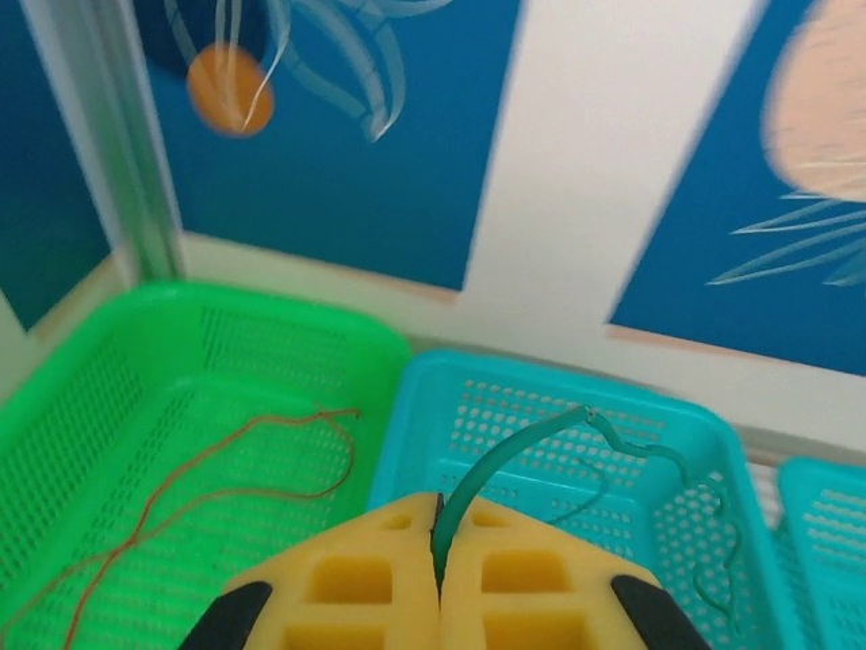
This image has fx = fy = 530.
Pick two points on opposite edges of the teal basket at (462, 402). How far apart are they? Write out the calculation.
Real size ~ 26.6 cm
Opposite edges: (397, 401), (774, 555)
Size in pixels = sqrt((774 - 397)**2 + (555 - 401)**2) = 407 px
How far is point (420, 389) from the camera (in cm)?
40.5
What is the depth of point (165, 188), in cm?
42.8
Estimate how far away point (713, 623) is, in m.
0.356
